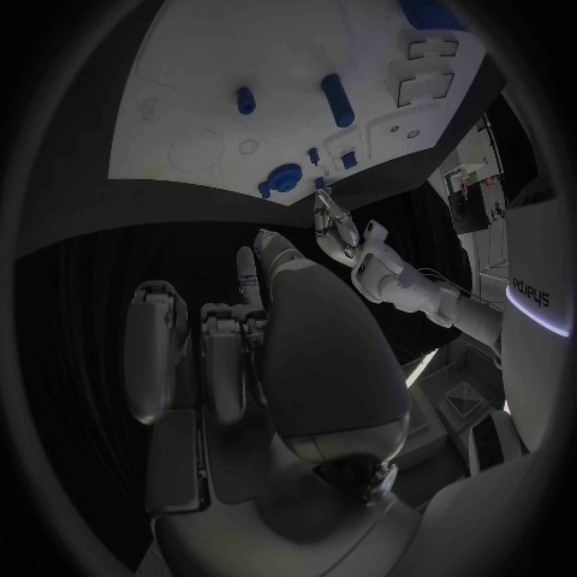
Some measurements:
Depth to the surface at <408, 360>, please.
106.5 cm
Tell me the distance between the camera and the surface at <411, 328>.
103.6 cm
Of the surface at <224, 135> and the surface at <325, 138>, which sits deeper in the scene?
the surface at <325, 138>
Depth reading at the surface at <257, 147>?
17.5 cm
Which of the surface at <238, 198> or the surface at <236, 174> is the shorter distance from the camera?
the surface at <236, 174>
